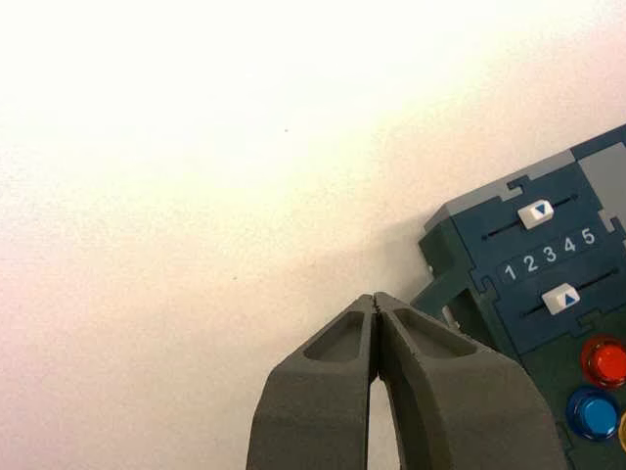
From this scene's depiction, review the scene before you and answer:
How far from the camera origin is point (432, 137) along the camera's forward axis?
37.6cm

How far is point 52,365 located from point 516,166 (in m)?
0.42

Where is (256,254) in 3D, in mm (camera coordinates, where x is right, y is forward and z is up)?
(-47, 364, -16)

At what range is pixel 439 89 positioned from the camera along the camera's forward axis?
38.5cm

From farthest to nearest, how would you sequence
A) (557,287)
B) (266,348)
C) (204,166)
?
(204,166), (266,348), (557,287)

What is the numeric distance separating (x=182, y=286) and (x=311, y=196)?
132mm

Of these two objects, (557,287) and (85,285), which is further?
(85,285)

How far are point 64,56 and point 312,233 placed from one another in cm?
29.2

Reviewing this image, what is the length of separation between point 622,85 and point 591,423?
311 millimetres

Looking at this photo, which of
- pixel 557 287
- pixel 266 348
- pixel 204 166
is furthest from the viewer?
pixel 204 166

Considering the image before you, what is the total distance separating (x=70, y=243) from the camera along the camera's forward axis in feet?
1.24

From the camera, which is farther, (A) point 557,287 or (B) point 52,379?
(B) point 52,379

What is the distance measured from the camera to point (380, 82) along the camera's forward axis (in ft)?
1.28

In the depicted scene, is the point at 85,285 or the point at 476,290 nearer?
the point at 476,290

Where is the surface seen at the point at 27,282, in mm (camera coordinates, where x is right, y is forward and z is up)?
(-239, 373, -40)

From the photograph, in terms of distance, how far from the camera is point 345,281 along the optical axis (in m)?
0.35

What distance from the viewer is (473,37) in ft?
1.29

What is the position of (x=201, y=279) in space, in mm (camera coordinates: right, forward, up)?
(-93, 363, -37)

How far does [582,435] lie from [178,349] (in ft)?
0.97

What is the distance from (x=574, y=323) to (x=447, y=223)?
104mm

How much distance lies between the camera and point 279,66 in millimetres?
400

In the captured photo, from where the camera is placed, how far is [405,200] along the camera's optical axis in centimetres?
36.4

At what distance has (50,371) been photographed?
1.168 ft
